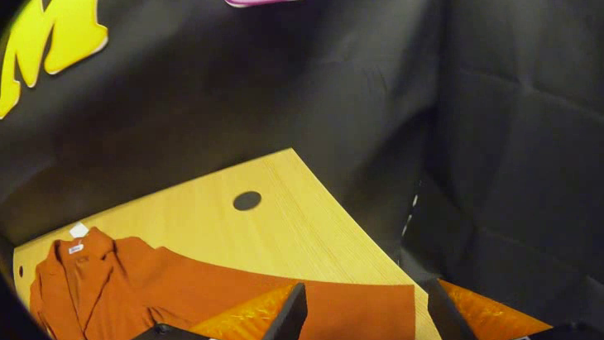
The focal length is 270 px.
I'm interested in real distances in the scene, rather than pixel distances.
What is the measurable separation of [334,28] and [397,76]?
0.676ft

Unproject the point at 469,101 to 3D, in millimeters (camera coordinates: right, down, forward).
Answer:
(357, -174, 475)

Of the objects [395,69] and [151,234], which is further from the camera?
[395,69]

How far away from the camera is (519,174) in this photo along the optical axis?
0.40 metres

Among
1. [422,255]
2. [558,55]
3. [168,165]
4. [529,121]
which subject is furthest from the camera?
[422,255]

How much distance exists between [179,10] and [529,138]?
0.71 m

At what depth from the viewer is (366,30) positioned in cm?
49.4

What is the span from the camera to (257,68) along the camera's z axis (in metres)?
0.47

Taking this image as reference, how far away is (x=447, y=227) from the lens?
2.199ft

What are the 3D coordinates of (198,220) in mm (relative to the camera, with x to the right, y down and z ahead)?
(-179, 94, 418)

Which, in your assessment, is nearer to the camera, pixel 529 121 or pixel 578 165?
pixel 578 165

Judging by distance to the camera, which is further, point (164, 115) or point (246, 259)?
point (164, 115)

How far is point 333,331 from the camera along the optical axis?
0.22 m

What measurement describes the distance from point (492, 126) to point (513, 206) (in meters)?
0.21

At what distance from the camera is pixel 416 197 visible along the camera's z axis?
787mm

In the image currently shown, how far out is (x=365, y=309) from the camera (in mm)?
231

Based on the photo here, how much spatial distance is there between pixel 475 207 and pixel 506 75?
1.209ft

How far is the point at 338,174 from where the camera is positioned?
2.155ft

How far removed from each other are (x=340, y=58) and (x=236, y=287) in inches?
20.03

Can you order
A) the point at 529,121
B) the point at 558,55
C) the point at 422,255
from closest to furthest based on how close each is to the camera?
the point at 558,55 < the point at 529,121 < the point at 422,255

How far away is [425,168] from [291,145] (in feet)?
1.30

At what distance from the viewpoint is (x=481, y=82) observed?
0.43 metres

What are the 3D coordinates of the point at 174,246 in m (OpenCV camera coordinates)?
(-0.210, 0.132, 0.372)
